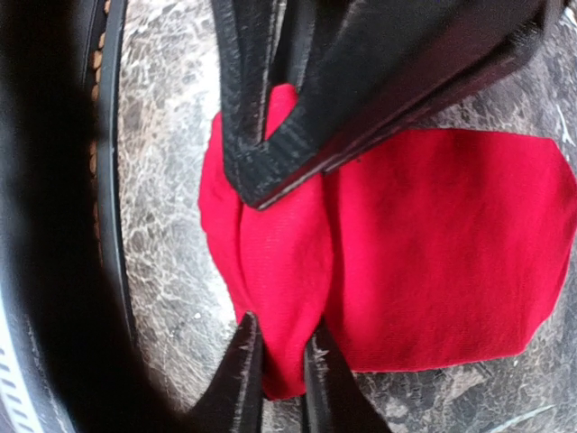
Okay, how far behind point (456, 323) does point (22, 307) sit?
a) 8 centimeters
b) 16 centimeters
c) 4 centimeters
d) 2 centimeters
d

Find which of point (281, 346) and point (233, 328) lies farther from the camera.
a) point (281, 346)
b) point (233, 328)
b

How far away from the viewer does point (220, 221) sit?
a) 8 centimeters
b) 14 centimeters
a

